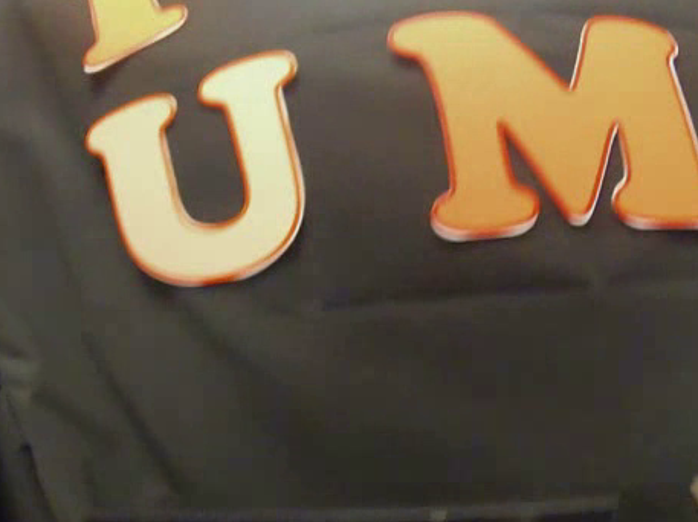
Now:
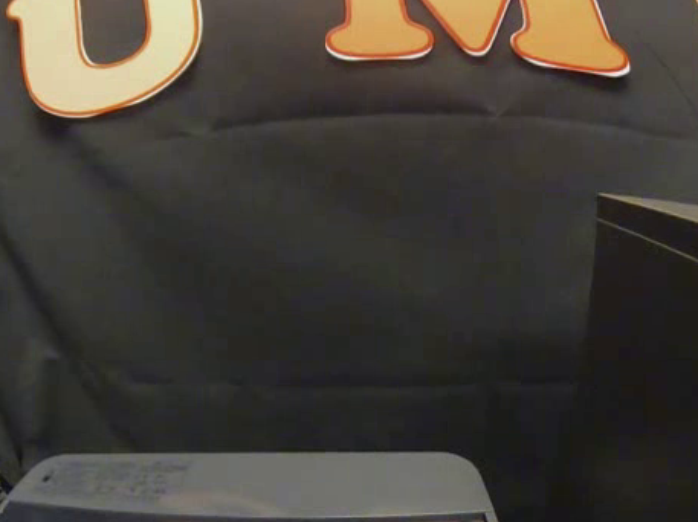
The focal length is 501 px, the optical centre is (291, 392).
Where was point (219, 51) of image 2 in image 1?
[323, 221]
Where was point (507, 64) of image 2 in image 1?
[609, 226]
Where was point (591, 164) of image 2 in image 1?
[684, 323]
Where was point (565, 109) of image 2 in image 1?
[662, 266]
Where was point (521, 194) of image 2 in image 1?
[620, 362]
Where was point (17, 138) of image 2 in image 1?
[122, 294]
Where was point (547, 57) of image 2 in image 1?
[648, 211]
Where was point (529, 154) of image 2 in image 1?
[628, 322]
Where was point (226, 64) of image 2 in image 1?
[332, 237]
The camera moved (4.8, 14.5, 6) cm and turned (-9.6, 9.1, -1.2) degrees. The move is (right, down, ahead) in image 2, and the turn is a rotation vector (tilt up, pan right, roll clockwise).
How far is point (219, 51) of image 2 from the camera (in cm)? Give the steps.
In image 1: (323, 221)
Lens distortion: too large to triangulate
Estimated depth ≈ 47.4 cm
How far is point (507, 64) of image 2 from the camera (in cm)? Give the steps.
In image 1: (609, 226)
Lens distortion: too large to triangulate
Estimated depth ≈ 42.4 cm
